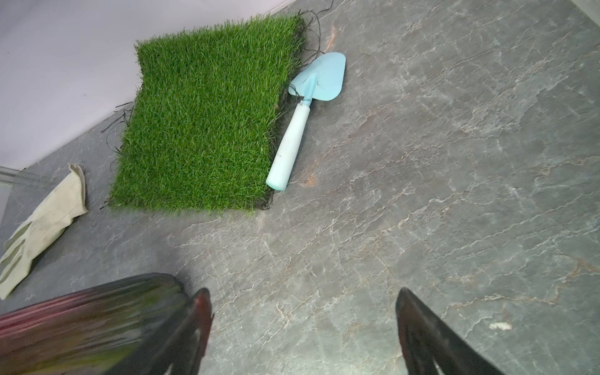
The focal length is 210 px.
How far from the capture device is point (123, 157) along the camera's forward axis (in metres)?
0.383

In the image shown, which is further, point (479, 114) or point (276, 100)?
point (276, 100)

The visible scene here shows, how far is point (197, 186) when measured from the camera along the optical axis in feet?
1.008

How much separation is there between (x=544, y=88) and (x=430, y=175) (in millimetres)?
125

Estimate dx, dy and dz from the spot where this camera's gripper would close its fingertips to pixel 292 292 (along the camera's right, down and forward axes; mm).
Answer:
(-9, 59, 132)

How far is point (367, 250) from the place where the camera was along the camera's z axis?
212 mm

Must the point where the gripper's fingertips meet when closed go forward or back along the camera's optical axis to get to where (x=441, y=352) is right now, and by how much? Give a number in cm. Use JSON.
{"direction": "back", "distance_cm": 2.7}

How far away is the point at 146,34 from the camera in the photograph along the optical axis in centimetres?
38.4

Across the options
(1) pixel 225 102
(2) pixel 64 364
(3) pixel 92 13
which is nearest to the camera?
(2) pixel 64 364

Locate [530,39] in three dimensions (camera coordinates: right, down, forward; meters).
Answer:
(0.232, -0.135, 0.210)

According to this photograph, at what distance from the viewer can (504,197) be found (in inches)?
7.25

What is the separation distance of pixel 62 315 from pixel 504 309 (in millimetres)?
362

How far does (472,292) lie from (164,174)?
1.336 feet

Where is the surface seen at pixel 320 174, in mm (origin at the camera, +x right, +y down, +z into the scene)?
(25, -11, 251)

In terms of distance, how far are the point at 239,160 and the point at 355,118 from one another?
15.6cm

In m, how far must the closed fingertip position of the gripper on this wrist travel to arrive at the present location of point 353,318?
0.135

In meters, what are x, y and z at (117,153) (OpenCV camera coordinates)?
(-0.371, -0.056, 0.426)

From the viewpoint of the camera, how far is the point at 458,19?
0.243m

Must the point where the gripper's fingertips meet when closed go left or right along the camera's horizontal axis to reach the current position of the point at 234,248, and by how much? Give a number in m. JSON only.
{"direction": "left", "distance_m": 0.083}

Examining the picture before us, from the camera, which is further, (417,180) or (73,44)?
(73,44)

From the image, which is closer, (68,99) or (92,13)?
(92,13)

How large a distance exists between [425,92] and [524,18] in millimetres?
116

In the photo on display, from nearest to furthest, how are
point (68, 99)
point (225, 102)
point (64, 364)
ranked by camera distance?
point (64, 364) < point (225, 102) < point (68, 99)

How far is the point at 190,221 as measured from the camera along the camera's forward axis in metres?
0.306

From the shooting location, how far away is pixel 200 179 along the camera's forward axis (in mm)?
306

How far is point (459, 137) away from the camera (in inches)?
8.26

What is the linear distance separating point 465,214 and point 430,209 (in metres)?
0.028
